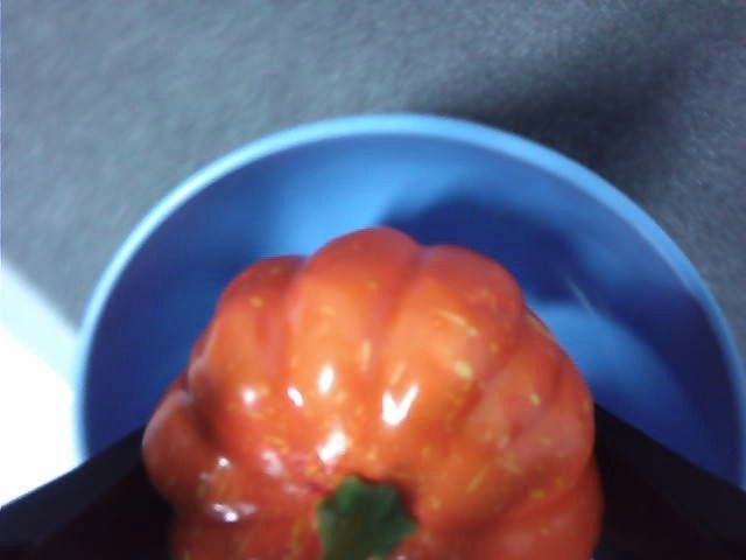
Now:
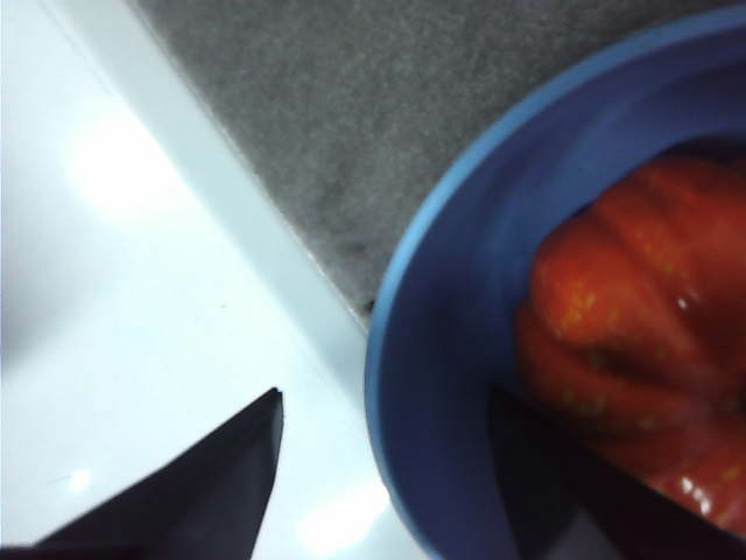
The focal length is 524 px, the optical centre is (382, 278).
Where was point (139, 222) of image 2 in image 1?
out of view
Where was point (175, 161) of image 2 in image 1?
[4, 326]
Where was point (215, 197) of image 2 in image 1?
[40, 349]
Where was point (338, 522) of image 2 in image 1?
out of view
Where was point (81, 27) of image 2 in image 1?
out of view
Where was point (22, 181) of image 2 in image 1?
out of view
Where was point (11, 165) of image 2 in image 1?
out of view
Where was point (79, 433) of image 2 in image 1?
out of view
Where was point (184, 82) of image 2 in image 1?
out of view
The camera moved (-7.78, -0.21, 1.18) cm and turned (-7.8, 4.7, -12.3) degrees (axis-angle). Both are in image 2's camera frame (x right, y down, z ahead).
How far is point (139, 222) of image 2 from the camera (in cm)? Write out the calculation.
Same point in image 1: out of view, so can't triangulate
Estimated depth: about 15.8 cm
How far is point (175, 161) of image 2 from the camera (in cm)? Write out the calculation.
Same point in image 1: (4, 326)
Lens distortion: small
Corrected for the turn = (4, 326) rotated by (7.8, -4.7, 12.3) degrees = (-62, 163)
Shift in x = -62 - 175 = -237 px
Pixels from centre = -62 - 382 = -444 px
Depth = (focal length * move right - pixels from centre * move ahead) / shift = (524 * (-7.78) - (-444) * 1.18) / (-237) = (-4076.72 - (-523.92)) / (-237) = -3552.8 / (-237) = 15.0 cm
